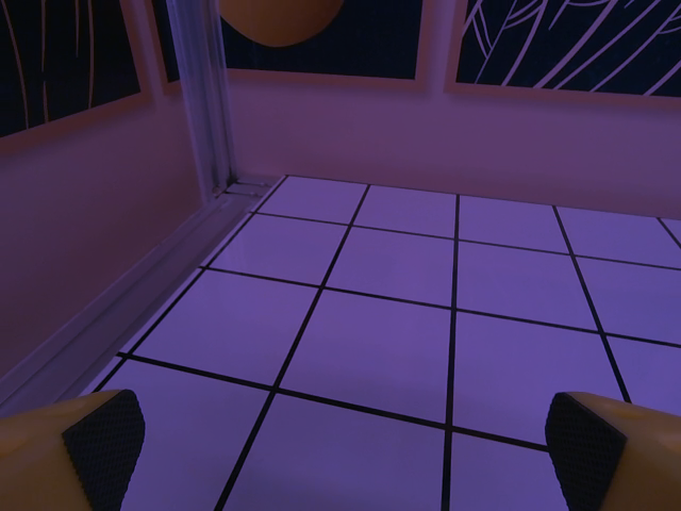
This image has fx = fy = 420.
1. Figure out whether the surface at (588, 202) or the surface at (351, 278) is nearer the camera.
Of the surface at (588, 202) and the surface at (351, 278), the one nearer the lens is the surface at (351, 278).
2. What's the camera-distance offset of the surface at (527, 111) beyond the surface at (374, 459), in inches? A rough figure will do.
The additional distance from the camera to the surface at (527, 111), beyond the surface at (374, 459), is 8 inches.
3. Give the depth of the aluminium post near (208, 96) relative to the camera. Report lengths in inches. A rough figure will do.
In camera coordinates, the aluminium post near (208, 96) has a depth of 19 inches.
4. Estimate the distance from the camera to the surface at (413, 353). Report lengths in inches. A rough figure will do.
From the look of it, the surface at (413, 353) is 11 inches from the camera.
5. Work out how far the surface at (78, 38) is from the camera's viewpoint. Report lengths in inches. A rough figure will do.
From the lens, the surface at (78, 38) is about 13 inches away.
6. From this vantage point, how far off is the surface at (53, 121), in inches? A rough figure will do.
The surface at (53, 121) has a depth from the camera of 12 inches.
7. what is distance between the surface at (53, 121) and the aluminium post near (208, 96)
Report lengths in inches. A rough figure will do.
Measured point to point, the surface at (53, 121) and the aluminium post near (208, 96) are 7 inches apart.
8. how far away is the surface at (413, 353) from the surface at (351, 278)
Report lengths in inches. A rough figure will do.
The distance separating the surface at (351, 278) and the surface at (413, 353) is roughly 4 inches.
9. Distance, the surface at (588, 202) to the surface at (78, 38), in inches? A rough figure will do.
A string stretched from the surface at (588, 202) to the surface at (78, 38) would measure 20 inches.
